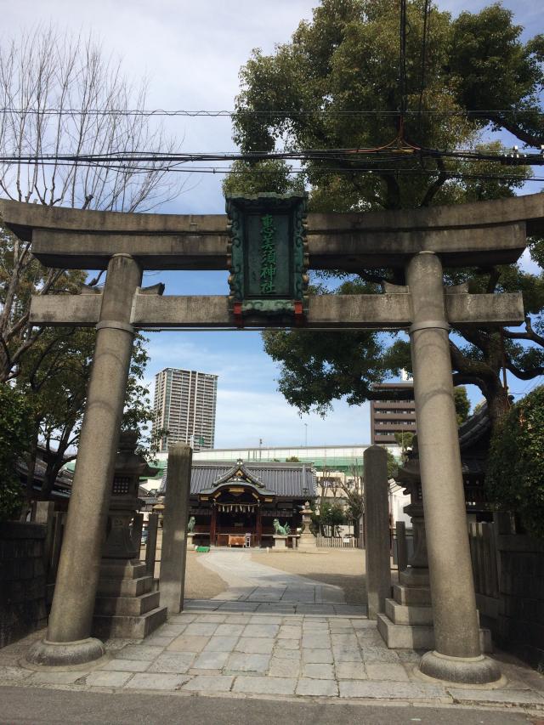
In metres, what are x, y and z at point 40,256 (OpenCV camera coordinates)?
(-3.75, -1.72, 7.92)

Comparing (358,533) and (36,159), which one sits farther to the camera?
(358,533)

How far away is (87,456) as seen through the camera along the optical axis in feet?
22.7

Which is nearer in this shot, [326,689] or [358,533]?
[326,689]

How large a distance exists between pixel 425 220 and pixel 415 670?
629 cm

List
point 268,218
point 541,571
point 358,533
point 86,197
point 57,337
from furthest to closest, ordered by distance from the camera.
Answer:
point 358,533 → point 57,337 → point 86,197 → point 268,218 → point 541,571

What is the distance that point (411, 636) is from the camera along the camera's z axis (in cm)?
698

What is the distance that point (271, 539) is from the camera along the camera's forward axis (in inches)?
1345

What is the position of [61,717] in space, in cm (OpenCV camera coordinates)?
(-196, 331, 456)

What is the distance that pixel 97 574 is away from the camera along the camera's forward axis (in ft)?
21.9

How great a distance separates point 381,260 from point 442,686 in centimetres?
587

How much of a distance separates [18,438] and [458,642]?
6.16 meters

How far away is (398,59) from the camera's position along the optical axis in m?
9.18

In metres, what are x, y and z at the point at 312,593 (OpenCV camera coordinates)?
(1.07, 6.15, 13.01)

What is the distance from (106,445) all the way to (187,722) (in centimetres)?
365

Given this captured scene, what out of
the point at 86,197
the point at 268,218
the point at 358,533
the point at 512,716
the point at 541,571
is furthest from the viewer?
the point at 358,533

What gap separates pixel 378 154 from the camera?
980 cm

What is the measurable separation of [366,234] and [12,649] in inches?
307

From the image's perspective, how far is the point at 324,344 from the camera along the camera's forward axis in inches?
454

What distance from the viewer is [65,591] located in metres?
6.37

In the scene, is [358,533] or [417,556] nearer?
[417,556]

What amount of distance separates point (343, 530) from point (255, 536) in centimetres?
1858

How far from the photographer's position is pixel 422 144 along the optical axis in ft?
31.7
